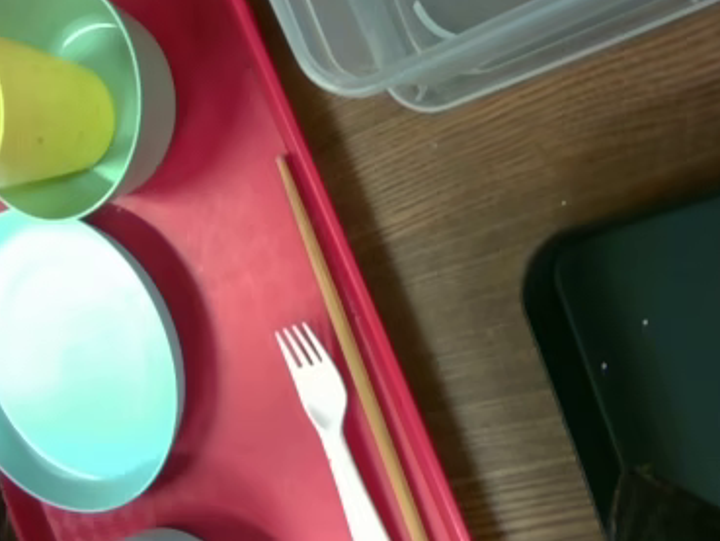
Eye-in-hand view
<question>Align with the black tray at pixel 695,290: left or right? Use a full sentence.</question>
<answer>To center on the black tray, the arm must translate right.</answer>
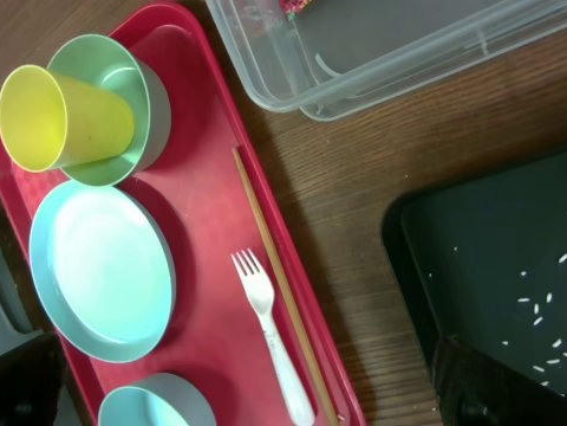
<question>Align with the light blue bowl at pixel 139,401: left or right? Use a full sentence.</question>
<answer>To center on the light blue bowl at pixel 139,401, the arm must translate left.</answer>
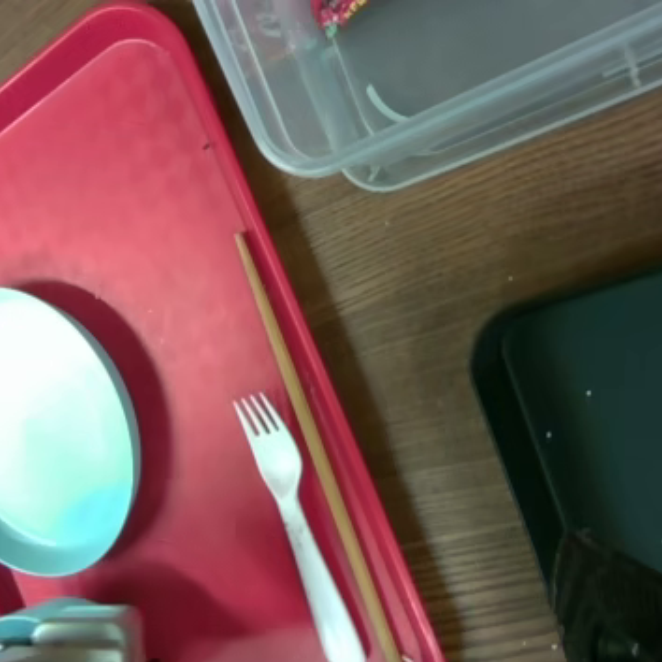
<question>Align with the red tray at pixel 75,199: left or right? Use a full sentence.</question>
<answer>To center on the red tray, the arm must translate left.</answer>
